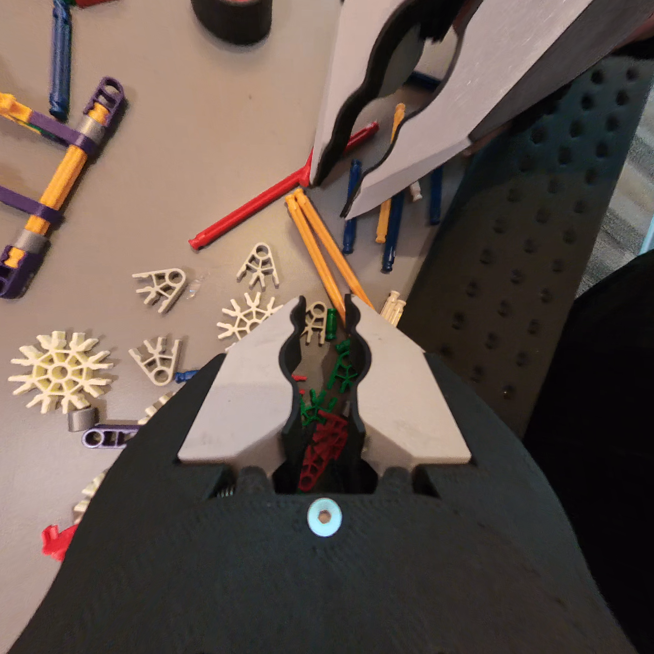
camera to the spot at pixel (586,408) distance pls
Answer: Roughly 14.7cm
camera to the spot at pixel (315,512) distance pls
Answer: Roughly 5.1cm
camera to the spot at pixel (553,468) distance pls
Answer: Roughly 15.0cm
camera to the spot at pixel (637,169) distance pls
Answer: Roughly 156.7cm
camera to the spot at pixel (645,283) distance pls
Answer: Roughly 15.9cm
